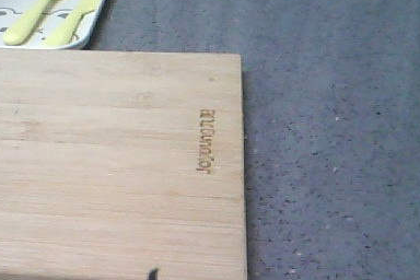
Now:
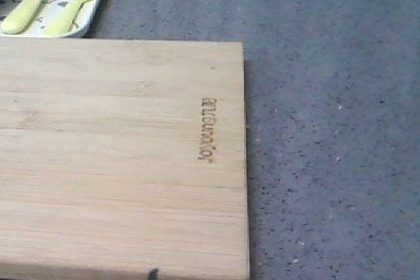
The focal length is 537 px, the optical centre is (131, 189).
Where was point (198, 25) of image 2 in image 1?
[197, 37]
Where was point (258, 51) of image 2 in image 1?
[256, 63]
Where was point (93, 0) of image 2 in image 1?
[93, 12]
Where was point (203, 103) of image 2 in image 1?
[202, 114]
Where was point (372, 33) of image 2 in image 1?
[369, 44]
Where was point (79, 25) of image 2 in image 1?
[79, 37]
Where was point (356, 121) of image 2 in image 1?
[352, 133]
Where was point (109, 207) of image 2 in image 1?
[109, 217]
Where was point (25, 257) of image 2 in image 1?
[26, 268]
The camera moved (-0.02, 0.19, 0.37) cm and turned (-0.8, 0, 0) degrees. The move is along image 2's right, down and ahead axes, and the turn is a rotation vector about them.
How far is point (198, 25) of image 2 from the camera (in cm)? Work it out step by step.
Match in image 1: (197, 37)
Lens distortion: small
Corrected for the turn = (197, 37) rotated by (0.8, 0, 0) degrees = (197, 29)
Parallax in y = 29 − 25 = 4 px, too small to triangulate
Estimated depth ≈ 49.6 cm
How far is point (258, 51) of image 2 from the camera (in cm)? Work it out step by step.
Match in image 1: (256, 63)
Lens distortion: small
Corrected for the turn = (256, 63) rotated by (0.8, 0, 0) degrees = (256, 55)
Parallax in y = 55 − 51 = 4 px, too small to triangulate
Estimated depth ≈ 45.4 cm
